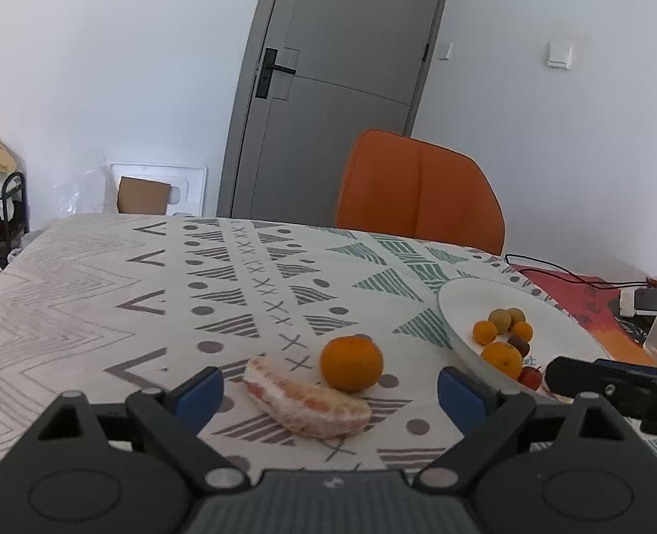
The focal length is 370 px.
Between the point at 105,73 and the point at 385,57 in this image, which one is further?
the point at 385,57

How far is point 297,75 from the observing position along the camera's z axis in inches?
57.51

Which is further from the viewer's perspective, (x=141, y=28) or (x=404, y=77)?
(x=404, y=77)

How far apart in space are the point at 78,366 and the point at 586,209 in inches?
44.85

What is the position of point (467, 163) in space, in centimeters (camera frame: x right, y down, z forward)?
(36.2, -27.4, 88.5)

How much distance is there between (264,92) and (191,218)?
1.222 metres

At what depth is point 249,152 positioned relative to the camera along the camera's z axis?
5.109 feet

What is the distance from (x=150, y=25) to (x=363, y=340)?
160.6 centimetres

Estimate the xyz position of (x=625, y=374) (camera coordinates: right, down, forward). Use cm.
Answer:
(13.5, 4.7, 11.9)

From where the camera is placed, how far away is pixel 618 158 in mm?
736

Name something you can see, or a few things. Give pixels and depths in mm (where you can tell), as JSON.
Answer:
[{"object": "wedge", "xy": [307, 403], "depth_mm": 201}, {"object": "plate", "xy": [449, 301]}]

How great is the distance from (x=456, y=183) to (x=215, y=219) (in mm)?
634

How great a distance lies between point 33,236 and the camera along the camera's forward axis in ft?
3.831

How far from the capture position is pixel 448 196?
867 millimetres

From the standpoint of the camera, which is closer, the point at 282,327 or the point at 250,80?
the point at 282,327

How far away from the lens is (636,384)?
0.360 ft

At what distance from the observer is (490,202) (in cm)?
85.9

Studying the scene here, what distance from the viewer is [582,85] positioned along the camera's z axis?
2.692ft
